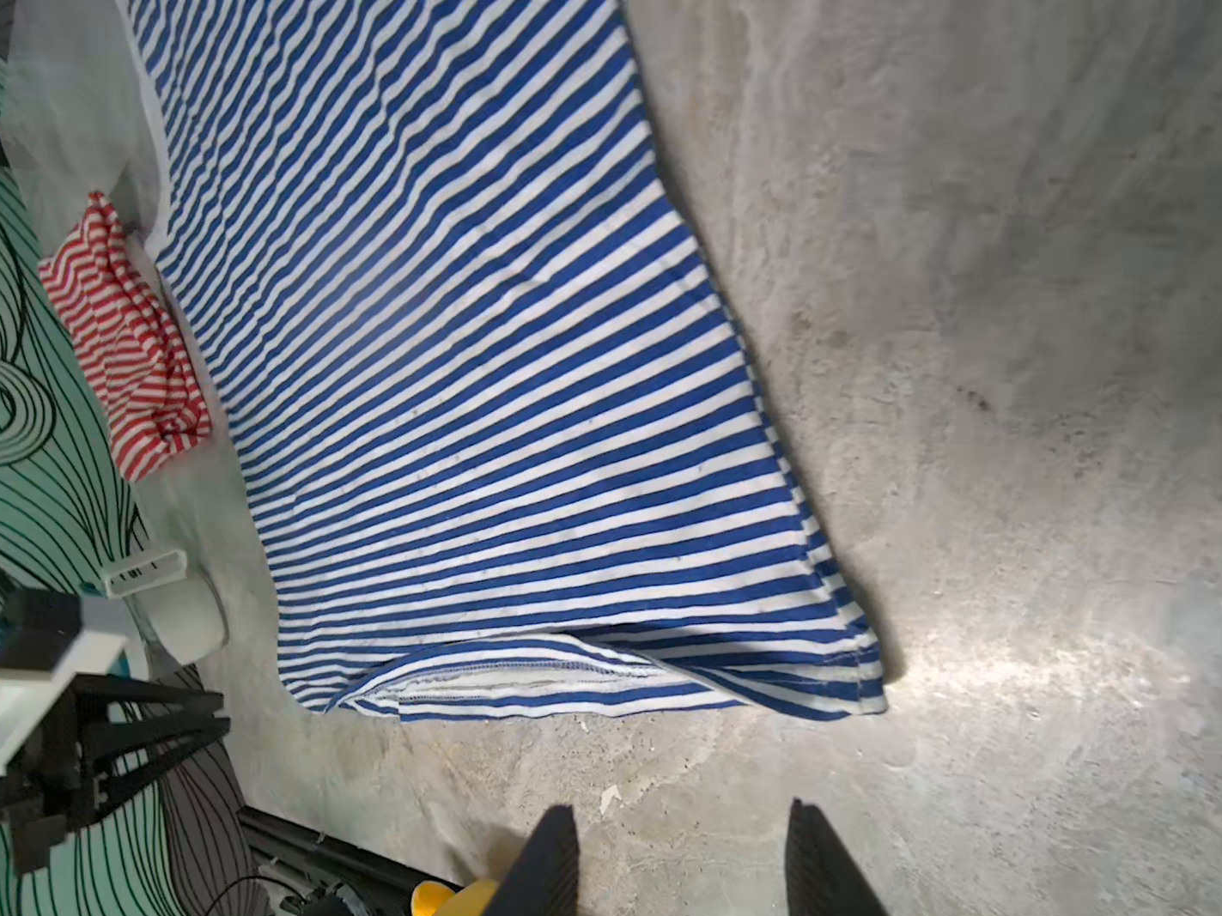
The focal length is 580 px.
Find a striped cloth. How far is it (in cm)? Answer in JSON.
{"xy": [118, 324], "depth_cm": 45.6}
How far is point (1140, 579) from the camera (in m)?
0.141
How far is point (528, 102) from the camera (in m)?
0.209
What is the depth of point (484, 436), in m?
0.265
